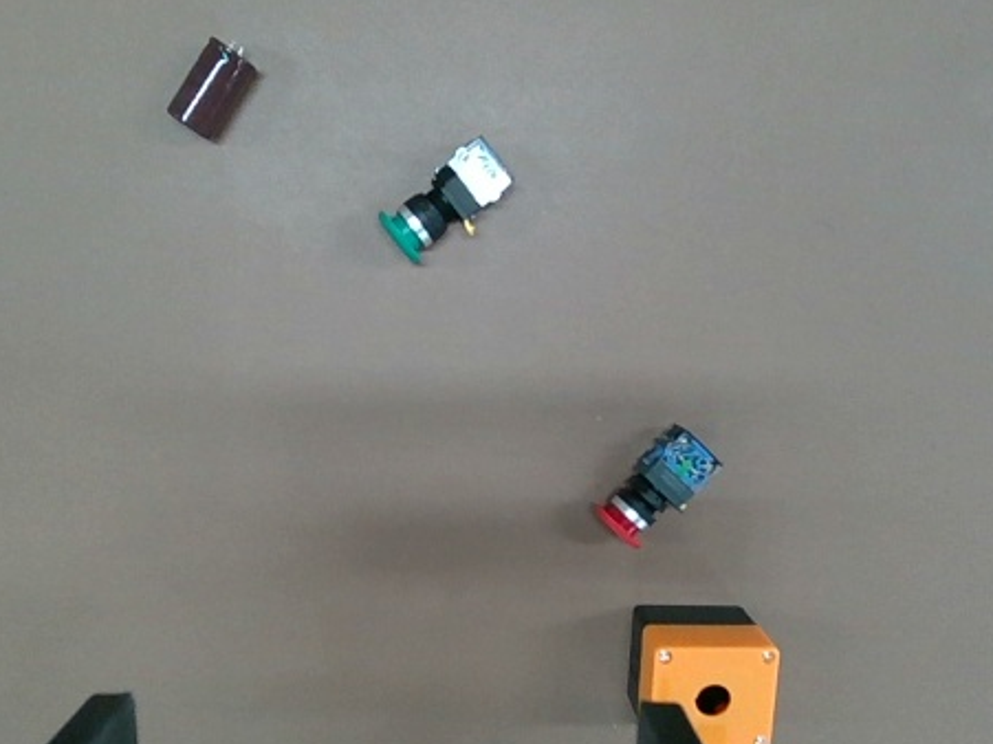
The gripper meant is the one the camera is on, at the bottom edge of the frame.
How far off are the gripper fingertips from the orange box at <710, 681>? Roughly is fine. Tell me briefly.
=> 412 millimetres, roughly.
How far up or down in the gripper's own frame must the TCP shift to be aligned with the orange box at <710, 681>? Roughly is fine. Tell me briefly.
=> Move the gripper 149 millimetres down.
